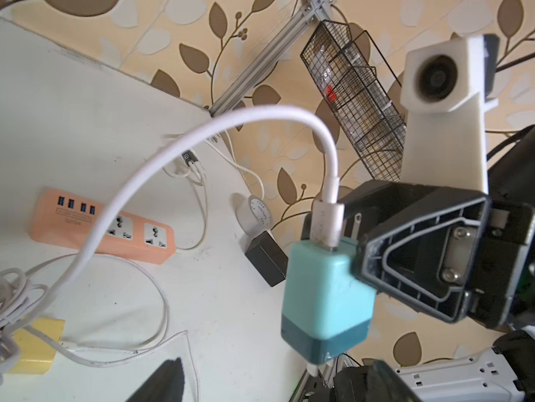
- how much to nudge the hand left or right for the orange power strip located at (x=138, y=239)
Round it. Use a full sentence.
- The left/right displacement of the orange power strip located at (x=138, y=239) relative to the tool tip is 0.18m left.
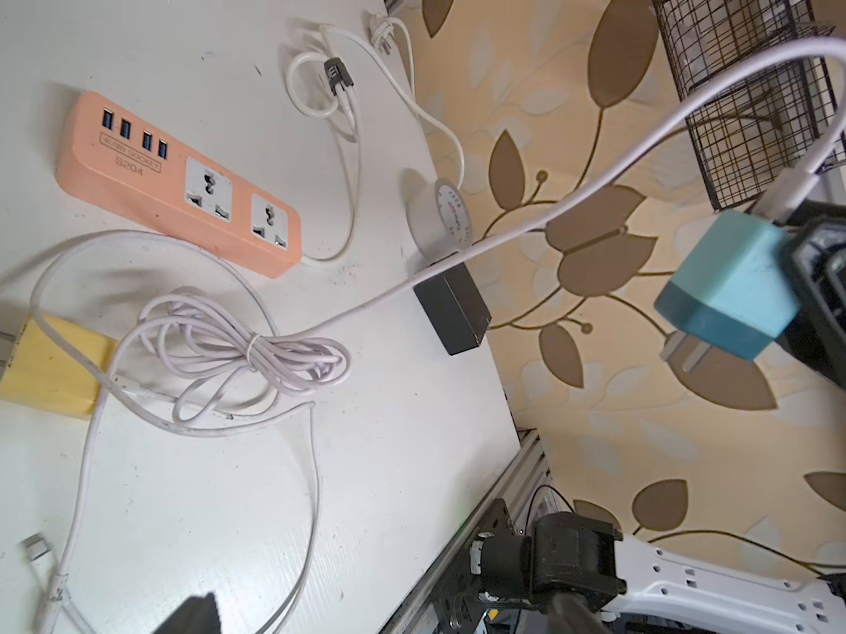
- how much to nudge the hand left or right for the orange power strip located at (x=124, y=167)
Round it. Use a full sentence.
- The left/right displacement of the orange power strip located at (x=124, y=167) relative to the tool tip is 0.15m left.
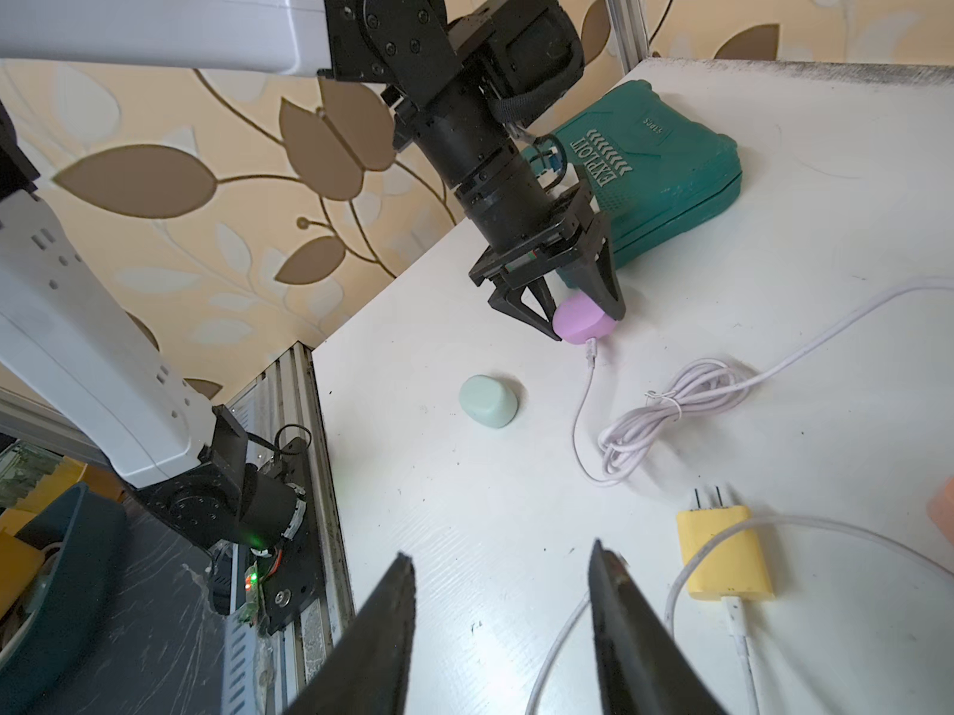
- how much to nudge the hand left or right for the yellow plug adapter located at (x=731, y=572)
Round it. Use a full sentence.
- The left/right displacement of the yellow plug adapter located at (x=731, y=572) relative to the tool tip is 0.13m right.
